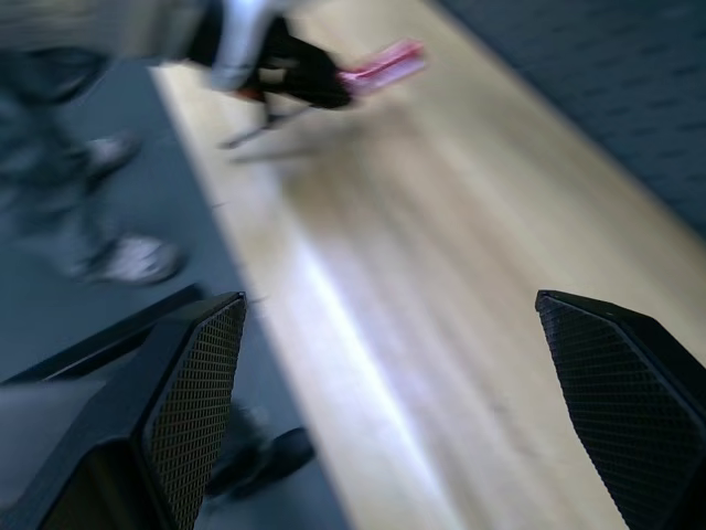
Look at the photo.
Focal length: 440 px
(1) For this image, determine the depth of the spot at column 186, row 491.
1. 3.5 cm 2. 6.7 cm
Solution: 2
(2) What depth does the camera see the spot at column 676, row 506 at?
1. 6.2 cm 2. 1.4 cm 3. 13.2 cm 4. 2.9 cm
Solution: 1
(3) Which one's nearer, the spot at column 151, row 246 or the spot at column 489, row 91?
1. the spot at column 151, row 246 2. the spot at column 489, row 91
Solution: 2
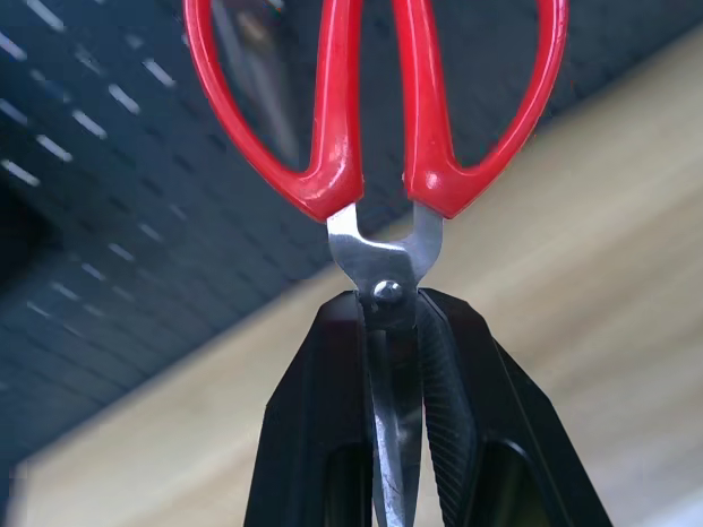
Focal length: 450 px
(4) For this image, determine the depth of the spot at column 96, row 389.
1. 5.2 cm 2. 10.4 cm 3. 41.4 cm 4. 20.8 cm
Solution: 3
(5) What depth does the camera see the spot at column 562, row 460 at?
1. 0.7 cm 2. 1.4 cm 3. 6.0 cm 4. 2.9 cm
Solution: 3
(6) Which one's nearer, the spot at column 16, row 121 or the spot at column 200, row 313?
1. the spot at column 16, row 121 2. the spot at column 200, row 313
Solution: 1
